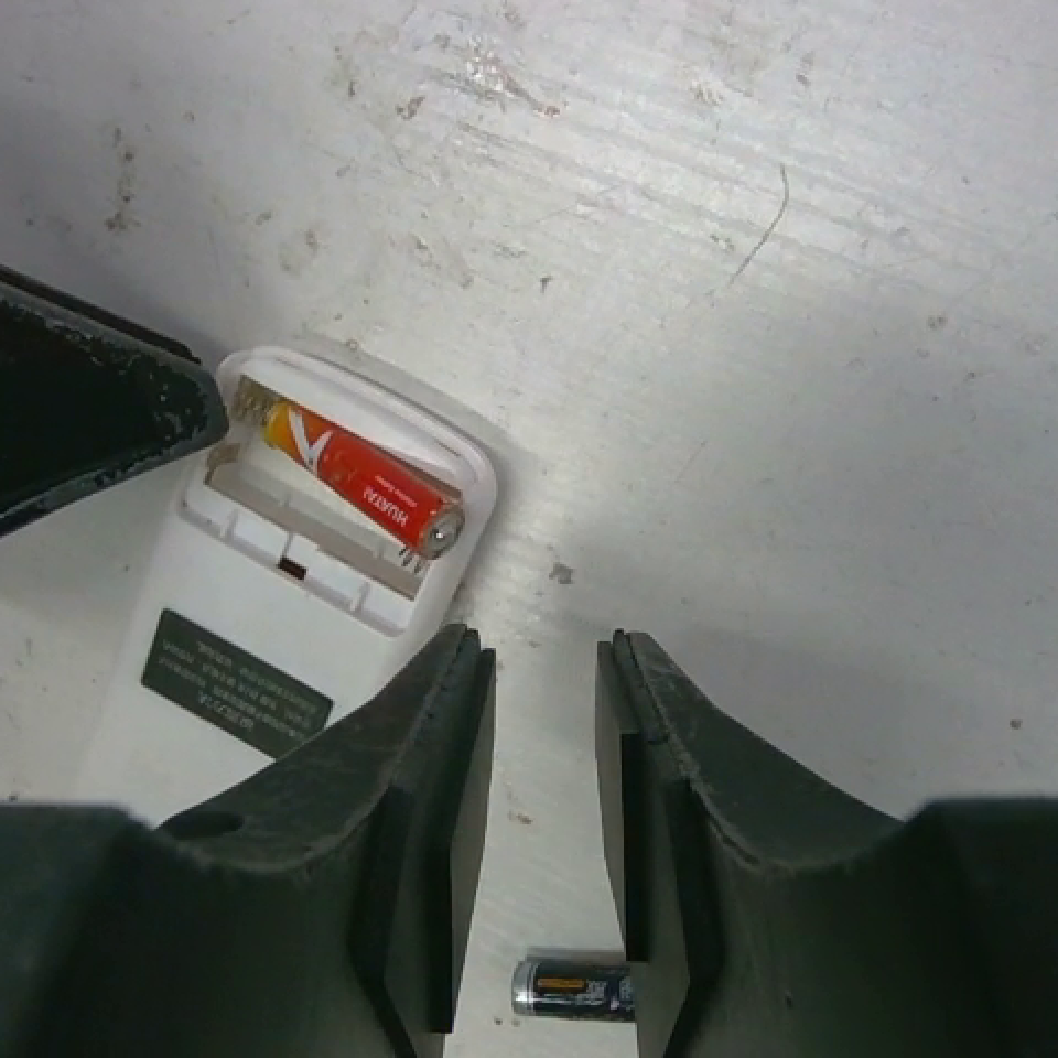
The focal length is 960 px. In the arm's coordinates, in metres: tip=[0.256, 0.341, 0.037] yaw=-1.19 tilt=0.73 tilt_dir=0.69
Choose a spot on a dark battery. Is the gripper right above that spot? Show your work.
Dark battery: pixel (565, 990)
Spot straight below the gripper: (582, 600)
Error right in the picture ≈ -0.001 m
Error up in the picture ≈ -0.076 m
Picture right, in the arm's axes = (cos(yaw), sin(yaw)) = (cos(-1.19), sin(-1.19)) = (0.372, -0.928)
Picture up, in the arm's axes = (-sin(yaw), cos(yaw)) = (0.928, 0.372)
Move = error right × picture right + error up × picture up = -0.001 × (0.372, -0.928) + (-0.076) × (0.928, 0.372) = (-0.071, -0.027) m
Target = tip + move = (0.256, 0.341) + (-0.071, -0.027) = (0.185, 0.314) m
Distance to move = √((-0.071)² + (-0.027)²) = 0.076 m
Lined up (within 0.02 m)? 0.076 ≥ 0.02, so no
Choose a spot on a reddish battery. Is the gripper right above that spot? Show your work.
Reddish battery: pixel (408, 505)
Spot straight below the gripper: (582, 600)
Error right in the picture ≈ -0.023 m
Error up in the picture ≈ 0.020 m
Picture right, in the arm's axes = (cos(yaw), sin(yaw)) = (cos(-1.19), sin(-1.19)) = (0.372, -0.928)
Picture up, in the arm's axes = (-sin(yaw), cos(yaw)) = (0.928, 0.372)
Move = error right × picture right + error up × picture up = -0.023 × (0.372, -0.928) + 0.020 × (0.928, 0.372) = (0.010, 0.029) m
Target = tip + move = (0.256, 0.341) + (0.010, 0.029) = (0.266, 0.370) m
Distance to move = √(0.010² + 0.029²) = 0.031 m
Lined up (within 0.02 m)? 0.031 ≥ 0.02, so no
